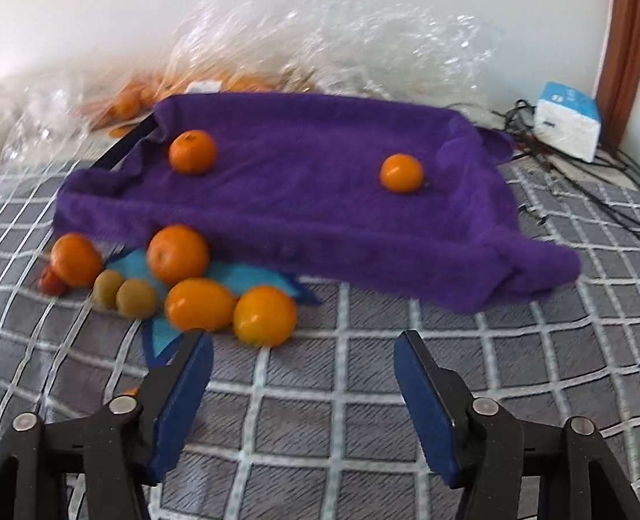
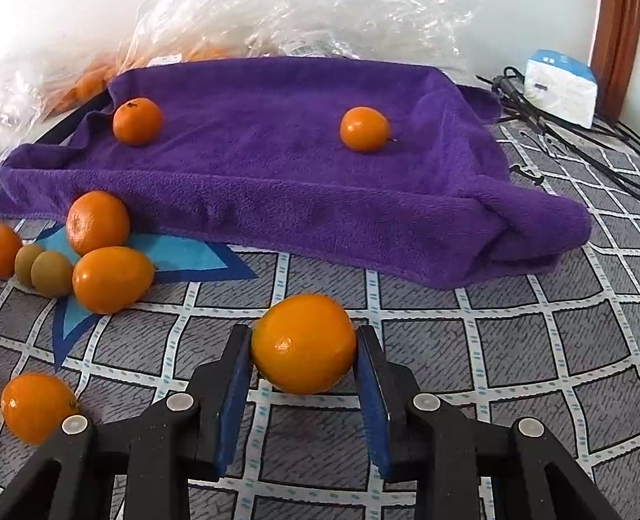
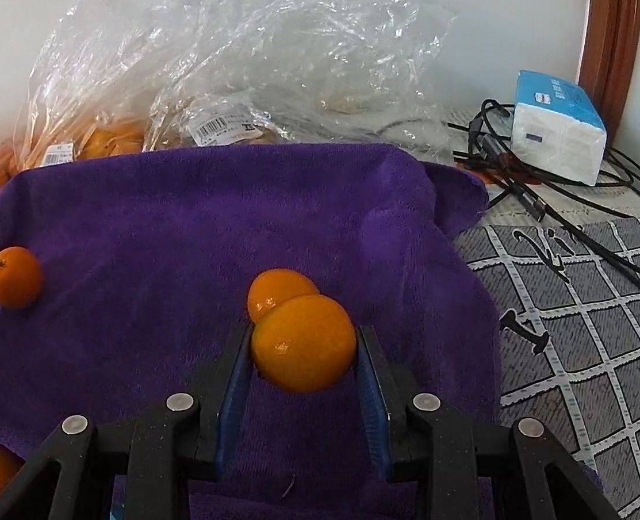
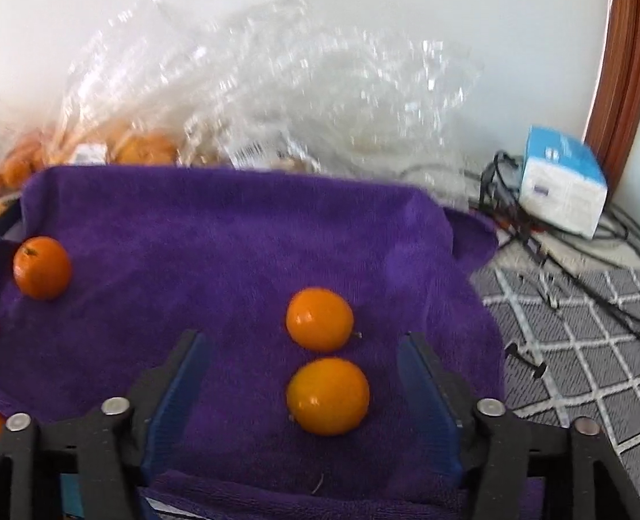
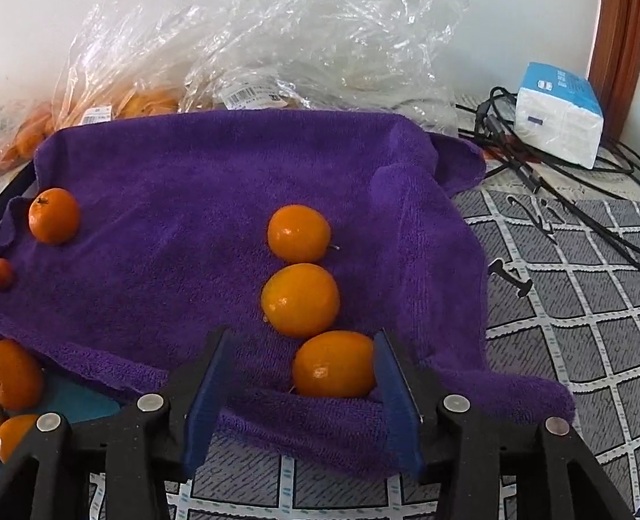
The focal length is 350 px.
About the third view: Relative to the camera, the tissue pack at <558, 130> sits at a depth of 0.233 metres.
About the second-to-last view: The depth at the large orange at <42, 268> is 0.167 metres.
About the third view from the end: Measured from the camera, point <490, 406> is 0.122 metres away.
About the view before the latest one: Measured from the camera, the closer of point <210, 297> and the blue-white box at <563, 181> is point <210, 297>.
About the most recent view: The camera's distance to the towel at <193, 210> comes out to 0.223 metres.
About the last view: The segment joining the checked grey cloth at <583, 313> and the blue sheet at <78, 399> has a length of 0.279 metres.
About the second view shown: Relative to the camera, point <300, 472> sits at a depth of 0.106 metres.
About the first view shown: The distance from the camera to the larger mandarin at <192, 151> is 0.277 metres.
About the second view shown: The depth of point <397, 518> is 0.093 metres.
